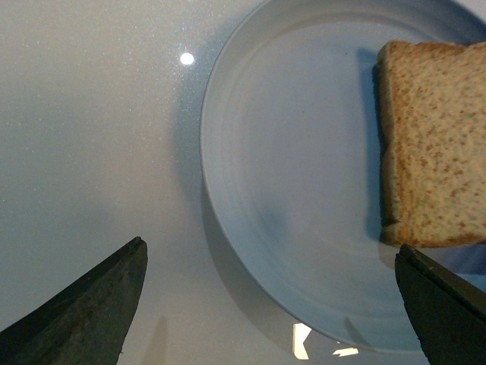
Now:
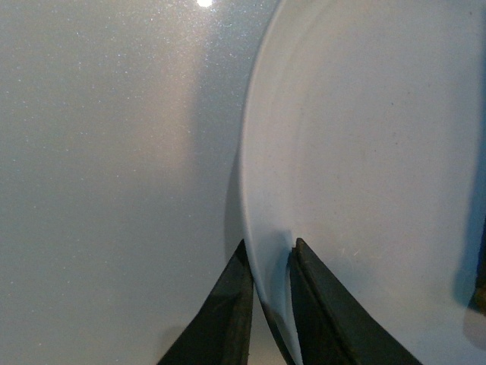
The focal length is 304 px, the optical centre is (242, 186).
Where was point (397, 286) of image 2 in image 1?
[348, 242]
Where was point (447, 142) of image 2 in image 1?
[364, 150]
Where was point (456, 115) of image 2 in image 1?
[366, 133]
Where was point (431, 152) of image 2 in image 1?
[355, 157]
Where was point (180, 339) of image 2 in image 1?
on the gripper
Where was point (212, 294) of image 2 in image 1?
on the gripper
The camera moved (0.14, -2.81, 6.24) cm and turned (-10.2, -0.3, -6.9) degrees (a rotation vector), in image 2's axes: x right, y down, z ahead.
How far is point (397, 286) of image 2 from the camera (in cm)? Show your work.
In image 1: (348, 242)
Lens distortion: small
Without the rotation = (348, 242) rotated by (10.2, 0.3, 6.9) degrees = (343, 200)
Shift in y = 200 − 286 = -86 px
Pixels from centre = 200 − 186 = 14 px
Depth = (focal length × move down − pixels from centre × move ahead) / shift = (304 × (-2.81) − 14 × 6.24) / (-86) = (-854.24 − 87.36) / (-86) = -941.6 / (-86) = 10.9 cm
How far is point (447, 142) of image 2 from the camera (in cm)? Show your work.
In image 1: (364, 150)
Lens distortion: small
Without the rotation = (364, 150) rotated by (10.2, 0.3, 6.9) degrees = (377, 109)
Shift in x = 377 − 447 = -70 px
Pixels from centre = 377 − 242 = 135 px
Depth = (focal length × move right − pixels from centre × move ahead) / shift = (304 × 0.14 − 135 × 6.24) / (-70) = (42.56 − 842.4) / (-70) = -799.84 / (-70) = 11.4 cm
